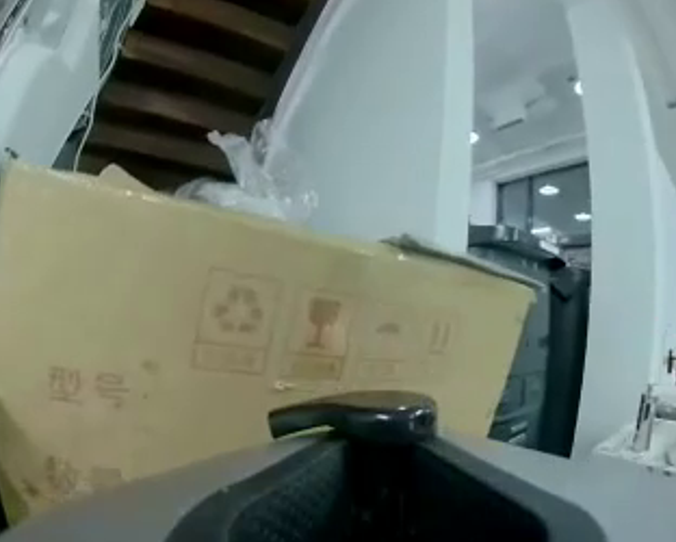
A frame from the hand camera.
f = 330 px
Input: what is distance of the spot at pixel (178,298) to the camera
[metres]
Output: Looks like 0.201 metres.
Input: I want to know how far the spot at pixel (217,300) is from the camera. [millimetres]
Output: Its depth is about 210 millimetres.
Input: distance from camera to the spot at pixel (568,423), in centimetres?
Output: It's 102.2 centimetres away.
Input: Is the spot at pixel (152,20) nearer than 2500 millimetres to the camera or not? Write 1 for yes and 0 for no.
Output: 1
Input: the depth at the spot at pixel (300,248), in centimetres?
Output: Estimated at 22.9 centimetres.
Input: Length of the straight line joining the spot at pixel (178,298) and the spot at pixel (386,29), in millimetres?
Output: That's roughly 1154 millimetres.
